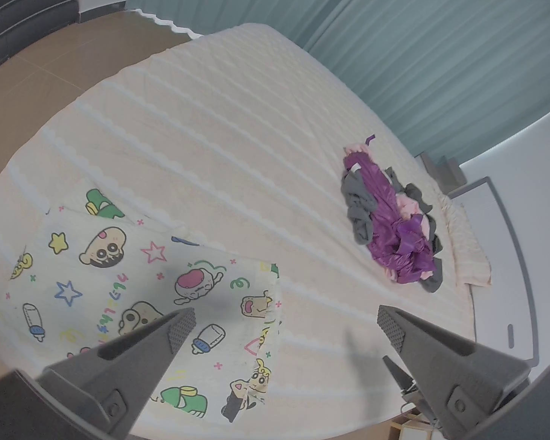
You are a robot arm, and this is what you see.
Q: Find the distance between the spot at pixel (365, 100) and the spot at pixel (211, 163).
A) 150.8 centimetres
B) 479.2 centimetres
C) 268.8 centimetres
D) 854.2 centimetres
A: A) 150.8 centimetres
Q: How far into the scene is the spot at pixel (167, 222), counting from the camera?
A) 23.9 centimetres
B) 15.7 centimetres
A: A) 23.9 centimetres
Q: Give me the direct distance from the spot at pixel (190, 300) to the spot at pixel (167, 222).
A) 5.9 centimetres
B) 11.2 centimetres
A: B) 11.2 centimetres
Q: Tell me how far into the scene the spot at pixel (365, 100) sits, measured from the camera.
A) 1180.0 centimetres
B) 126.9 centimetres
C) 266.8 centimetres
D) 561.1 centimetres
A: B) 126.9 centimetres
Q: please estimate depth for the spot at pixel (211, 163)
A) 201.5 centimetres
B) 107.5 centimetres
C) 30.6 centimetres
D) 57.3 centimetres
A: C) 30.6 centimetres
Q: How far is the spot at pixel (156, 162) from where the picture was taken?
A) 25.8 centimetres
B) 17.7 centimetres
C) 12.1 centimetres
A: A) 25.8 centimetres
